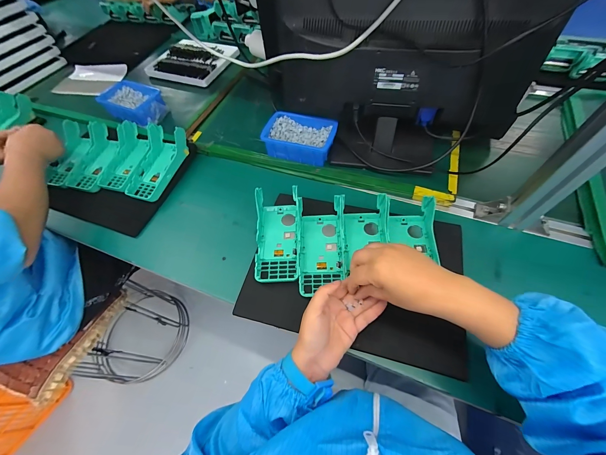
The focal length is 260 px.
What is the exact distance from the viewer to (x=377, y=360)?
373mm

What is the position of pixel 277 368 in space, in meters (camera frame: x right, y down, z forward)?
(-0.034, 0.183, 0.334)

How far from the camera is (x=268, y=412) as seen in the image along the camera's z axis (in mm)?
309

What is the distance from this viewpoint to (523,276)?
1.367ft

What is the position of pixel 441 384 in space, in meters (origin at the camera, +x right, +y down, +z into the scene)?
(0.198, 0.225, 0.368)

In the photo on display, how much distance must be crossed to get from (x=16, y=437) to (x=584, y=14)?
2.187 metres

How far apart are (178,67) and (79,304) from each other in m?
0.693

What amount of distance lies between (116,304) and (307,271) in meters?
0.621

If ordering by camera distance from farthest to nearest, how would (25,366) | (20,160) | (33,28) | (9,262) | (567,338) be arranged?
(33,28) > (25,366) > (20,160) > (9,262) > (567,338)

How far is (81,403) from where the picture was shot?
1.028 m

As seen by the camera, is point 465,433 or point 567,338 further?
point 465,433

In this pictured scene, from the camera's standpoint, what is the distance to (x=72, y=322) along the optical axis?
1.868 feet

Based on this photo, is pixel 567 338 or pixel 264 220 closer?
pixel 567 338

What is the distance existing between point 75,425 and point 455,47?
1.663 metres

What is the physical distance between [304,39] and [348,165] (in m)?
0.236

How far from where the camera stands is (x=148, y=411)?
1095 millimetres

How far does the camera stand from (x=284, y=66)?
19.42 inches

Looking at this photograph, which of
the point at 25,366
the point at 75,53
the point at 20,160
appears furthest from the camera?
the point at 75,53

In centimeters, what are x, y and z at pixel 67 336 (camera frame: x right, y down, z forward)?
(-52.2, 24.1, 56.9)

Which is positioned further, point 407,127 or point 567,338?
point 407,127

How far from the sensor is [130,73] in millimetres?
800

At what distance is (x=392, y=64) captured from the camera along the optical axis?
434 mm

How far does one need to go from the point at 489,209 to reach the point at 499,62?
23.8 cm
